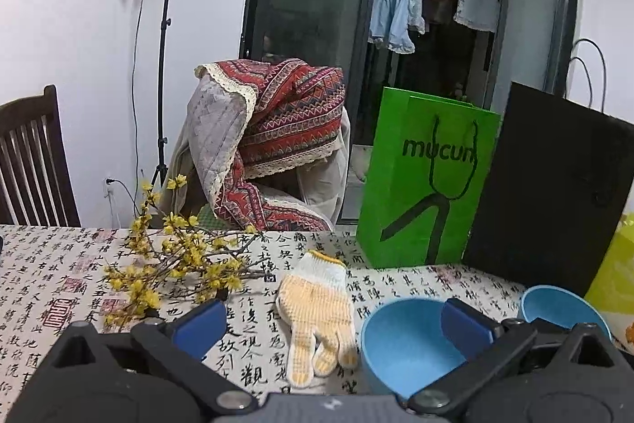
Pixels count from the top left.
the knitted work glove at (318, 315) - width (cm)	8.8
